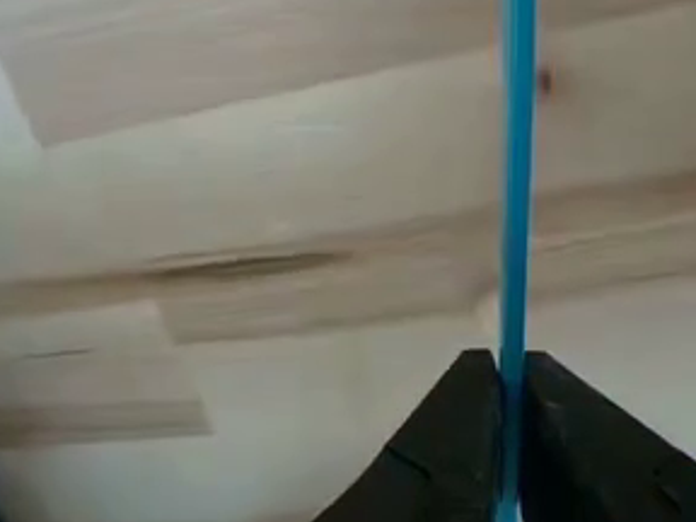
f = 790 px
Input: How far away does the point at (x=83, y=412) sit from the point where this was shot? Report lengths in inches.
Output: 9.3 inches.
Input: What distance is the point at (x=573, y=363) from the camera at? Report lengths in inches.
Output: 7.2 inches.
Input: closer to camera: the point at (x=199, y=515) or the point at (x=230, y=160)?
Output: The point at (x=230, y=160).
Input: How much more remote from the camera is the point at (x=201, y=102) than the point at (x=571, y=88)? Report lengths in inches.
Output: 1.1 inches.
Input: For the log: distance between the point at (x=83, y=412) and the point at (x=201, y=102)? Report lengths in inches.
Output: 4.1 inches.
